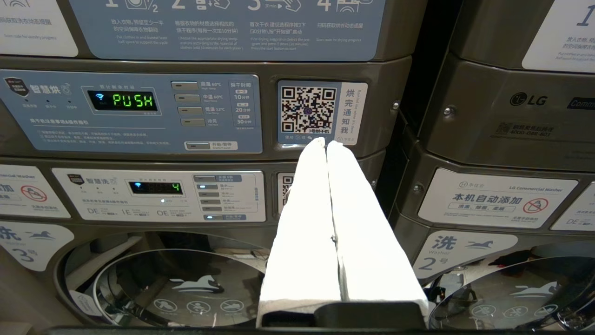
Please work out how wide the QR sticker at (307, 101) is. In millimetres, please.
To grasp the QR sticker at (307, 101), the gripper must open about 61 mm.
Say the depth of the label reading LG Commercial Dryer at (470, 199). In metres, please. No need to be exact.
The label reading LG Commercial Dryer at (470, 199) is at a depth of 0.45 m.
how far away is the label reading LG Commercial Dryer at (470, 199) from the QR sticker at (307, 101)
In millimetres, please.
In the real scene, the QR sticker at (307, 101) and the label reading LG Commercial Dryer at (470, 199) are separated by 292 mm, point to point.
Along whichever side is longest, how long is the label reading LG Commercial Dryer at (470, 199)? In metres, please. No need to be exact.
The span of the label reading LG Commercial Dryer at (470, 199) along its longest direction is 0.19 m.
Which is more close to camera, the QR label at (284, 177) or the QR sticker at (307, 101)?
Comparing the QR label at (284, 177) and the QR sticker at (307, 101), the smaller distance from the camera belongs to the QR sticker.
